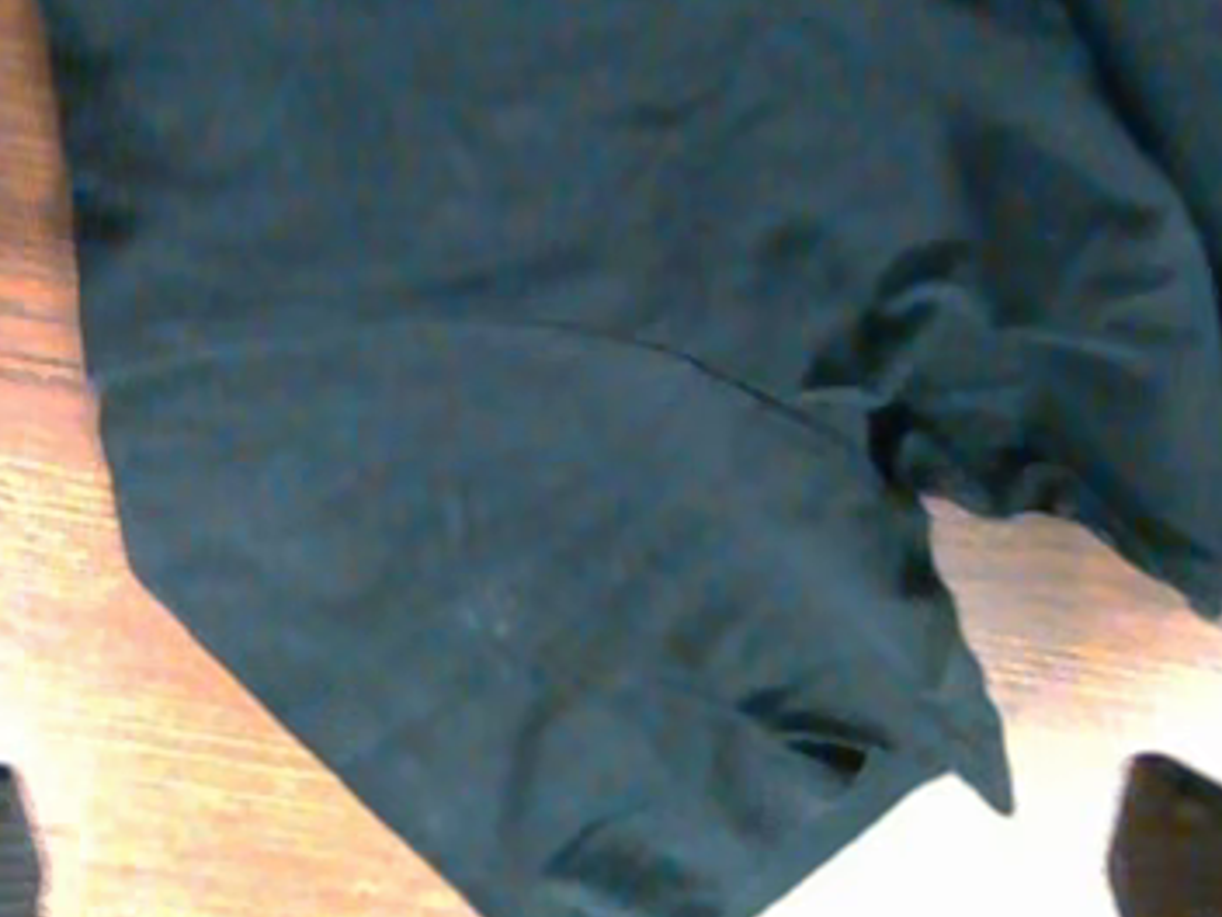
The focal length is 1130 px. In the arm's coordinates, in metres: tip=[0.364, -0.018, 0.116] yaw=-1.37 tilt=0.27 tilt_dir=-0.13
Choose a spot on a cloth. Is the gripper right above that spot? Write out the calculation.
Cloth: pixel (730, 164)
Spot straight below the gripper: (519, 472)
Gap right in the picture ≈ 0.038 m
Gap up in the picture ≈ 0.058 m
Picture right, in the arm's axes = (cos(yaw), sin(yaw)) = (cos(-1.37), sin(-1.37)) = (0.199, -0.980)
Picture up, in the arm's axes = (-sin(yaw), cos(yaw)) = (0.980, 0.199)
Move = gap right × picture right + gap up × picture up = 0.038 × (0.199, -0.980) + 0.058 × (0.980, 0.199) = (0.064, -0.026) m
Target = tip + move = (0.364, -0.018) + (0.064, -0.026) = (0.428, -0.044) m
Distance to move = √(0.064² + (-0.026)²) = 0.069 m
Lined up (within 0.02 m)? 0.069 ≥ 0.02, so no
